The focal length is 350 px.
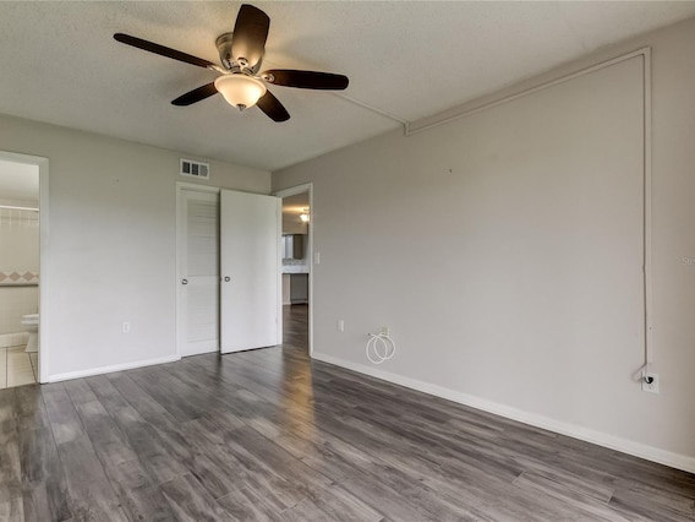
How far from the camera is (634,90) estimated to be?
7.03ft

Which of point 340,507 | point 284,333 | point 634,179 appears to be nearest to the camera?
point 340,507

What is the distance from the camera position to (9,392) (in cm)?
299

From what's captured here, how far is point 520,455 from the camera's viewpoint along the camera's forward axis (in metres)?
2.14

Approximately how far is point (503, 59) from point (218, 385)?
3.43 metres

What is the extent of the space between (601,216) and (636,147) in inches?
16.6

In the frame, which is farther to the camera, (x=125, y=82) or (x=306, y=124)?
(x=306, y=124)

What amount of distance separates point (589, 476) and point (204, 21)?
3.19 meters

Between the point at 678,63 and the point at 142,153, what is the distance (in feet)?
14.6

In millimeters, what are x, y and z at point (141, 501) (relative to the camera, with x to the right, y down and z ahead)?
(-991, 1153, 1651)

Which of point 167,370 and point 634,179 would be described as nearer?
point 634,179

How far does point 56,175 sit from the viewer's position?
3.27m

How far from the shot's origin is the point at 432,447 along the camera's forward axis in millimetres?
2210

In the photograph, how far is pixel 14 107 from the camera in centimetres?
285

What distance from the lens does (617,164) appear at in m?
2.20

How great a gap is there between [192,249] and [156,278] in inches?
23.5

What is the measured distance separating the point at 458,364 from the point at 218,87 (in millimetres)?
2663

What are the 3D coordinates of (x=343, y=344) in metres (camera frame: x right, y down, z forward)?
(-0.06, 0.94, 3.94)

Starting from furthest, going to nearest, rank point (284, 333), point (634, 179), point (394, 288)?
point (284, 333), point (394, 288), point (634, 179)

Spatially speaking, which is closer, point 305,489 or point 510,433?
point 305,489

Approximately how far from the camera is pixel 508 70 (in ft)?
8.01

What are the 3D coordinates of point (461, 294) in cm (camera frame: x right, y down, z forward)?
(93, 28, 293)

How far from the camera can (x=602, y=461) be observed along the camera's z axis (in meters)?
2.08
